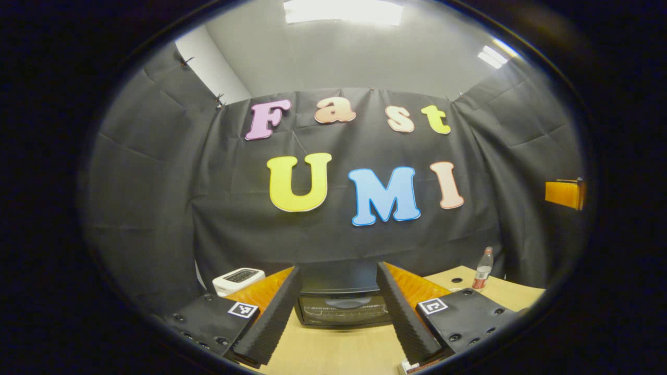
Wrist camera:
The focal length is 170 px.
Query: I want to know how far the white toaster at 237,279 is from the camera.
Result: 45.4 centimetres
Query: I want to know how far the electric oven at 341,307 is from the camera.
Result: 33.4 centimetres
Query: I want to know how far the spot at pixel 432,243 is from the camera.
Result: 72.0 centimetres
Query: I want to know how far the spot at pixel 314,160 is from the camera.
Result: 86.4 centimetres
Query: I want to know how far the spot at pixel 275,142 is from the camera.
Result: 91.6 centimetres
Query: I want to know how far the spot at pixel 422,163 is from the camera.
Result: 87.2 centimetres
